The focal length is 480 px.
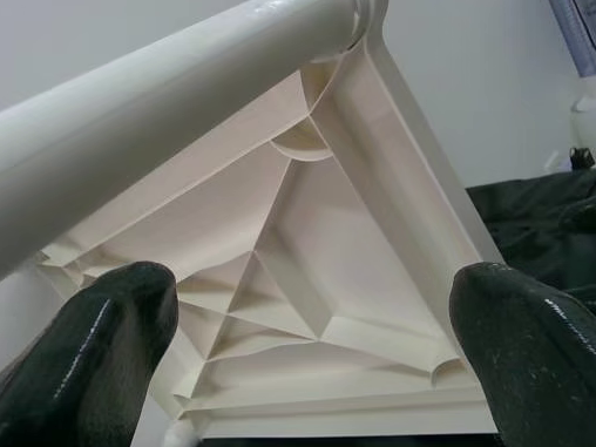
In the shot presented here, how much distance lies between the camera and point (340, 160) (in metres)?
0.324

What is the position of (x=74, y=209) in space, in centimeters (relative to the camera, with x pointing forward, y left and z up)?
(14.3, 6.8, 0.4)

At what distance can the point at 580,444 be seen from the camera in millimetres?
65

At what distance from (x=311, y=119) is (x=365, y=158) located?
0.152 ft

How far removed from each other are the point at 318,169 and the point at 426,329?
15.6 centimetres

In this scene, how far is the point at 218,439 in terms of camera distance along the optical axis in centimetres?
64.0

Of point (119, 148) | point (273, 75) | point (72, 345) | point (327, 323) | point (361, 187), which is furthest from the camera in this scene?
point (327, 323)

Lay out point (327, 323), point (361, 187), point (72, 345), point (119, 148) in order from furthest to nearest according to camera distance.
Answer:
1. point (327, 323)
2. point (361, 187)
3. point (119, 148)
4. point (72, 345)

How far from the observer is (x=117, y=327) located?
0.238 feet

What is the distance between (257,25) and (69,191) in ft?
0.329

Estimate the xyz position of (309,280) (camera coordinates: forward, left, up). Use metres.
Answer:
(0.443, -0.010, -0.053)

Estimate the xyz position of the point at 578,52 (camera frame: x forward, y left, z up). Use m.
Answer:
(1.102, -0.633, 0.387)

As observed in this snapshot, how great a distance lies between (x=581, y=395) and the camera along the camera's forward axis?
0.211 feet

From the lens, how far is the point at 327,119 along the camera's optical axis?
1.050ft

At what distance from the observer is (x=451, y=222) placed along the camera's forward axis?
0.310 m

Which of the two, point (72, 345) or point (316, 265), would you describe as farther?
point (316, 265)

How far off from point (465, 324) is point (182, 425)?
64.0 centimetres

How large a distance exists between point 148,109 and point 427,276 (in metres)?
0.266

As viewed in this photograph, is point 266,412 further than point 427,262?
Yes

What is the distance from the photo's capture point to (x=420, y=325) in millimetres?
389

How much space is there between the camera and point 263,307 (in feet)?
1.503

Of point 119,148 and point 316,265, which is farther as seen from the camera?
point 316,265

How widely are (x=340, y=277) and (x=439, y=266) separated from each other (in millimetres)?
89
